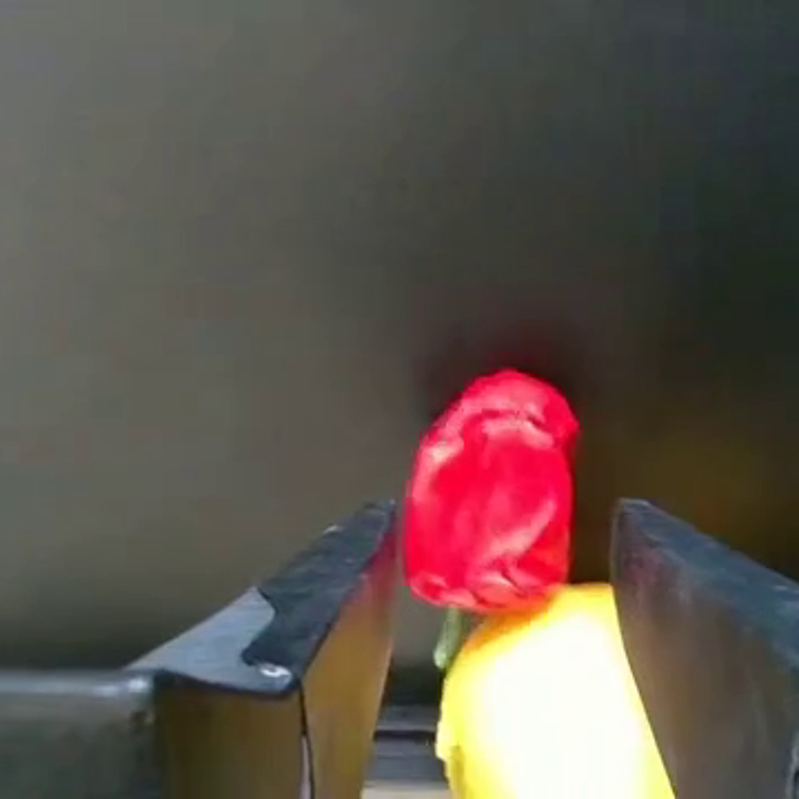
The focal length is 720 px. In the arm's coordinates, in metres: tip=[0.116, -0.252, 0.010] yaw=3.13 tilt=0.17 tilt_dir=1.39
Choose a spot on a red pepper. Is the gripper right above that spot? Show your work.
Red pepper: at (487, 509)
Spot straight below the gripper: (483, 532)
Gap right in the picture ≈ 0.000 m
Gap up in the picture ≈ 0.007 m
Picture right, in the arm's axes = (cos(yaw), sin(yaw)) = (cos(3.13), sin(3.13)) = (-1.000, 0.012)
Picture up, in the arm's axes = (-sin(yaw), cos(yaw)) = (-0.012, -1.000)
Move = gap right * picture right + gap up * picture up = 0.000 * (-1.000, 0.012) + 0.007 * (-0.012, -1.000) = (0.000, -0.007) m
New position = tip + move = (0.116, -0.252) + (0.000, -0.007) = (0.116, -0.259) m
Distance to move = sqrt(0.000^2 + (-0.007)^2) = 0.007 m
Lined up (within 0.02 m)? 0.007 < 0.02, so yes
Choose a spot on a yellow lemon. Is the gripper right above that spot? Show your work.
Yellow lemon: at (547, 733)
Spot straight below the gripper: (483, 532)
Gap right in the picture ≈ 0.009 m
Gap up in the picture ≈ -0.023 m
Picture right, in the arm's axes = (cos(yaw), sin(yaw)) = (cos(3.13), sin(3.13)) = (-1.000, 0.012)
Picture up, in the arm's axes = (-sin(yaw), cos(yaw)) = (-0.012, -1.000)
Move = gap right * picture right + gap up * picture up = 0.009 * (-1.000, 0.012) + (-0.023) * (-0.012, -1.000) = (-0.009, 0.023) m
New position = tip + move = (0.116, -0.252) + (-0.009, 0.023) = (0.107, -0.229) m
Distance to move = sqrt((-0.009)^2 + 0.023^2) = 0.025 m
Lined up (within 0.02 m)? 0.025 >= 0.02, so no
